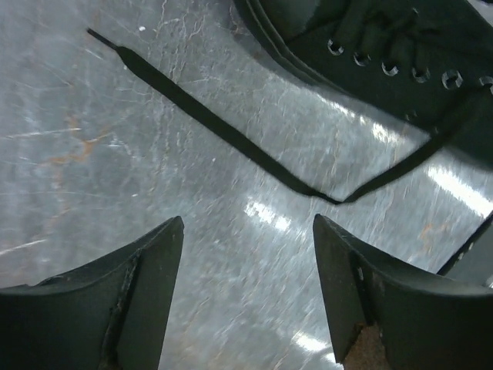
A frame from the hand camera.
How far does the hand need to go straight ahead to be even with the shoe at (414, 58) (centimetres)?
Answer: 7.3 cm
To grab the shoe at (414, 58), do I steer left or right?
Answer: right
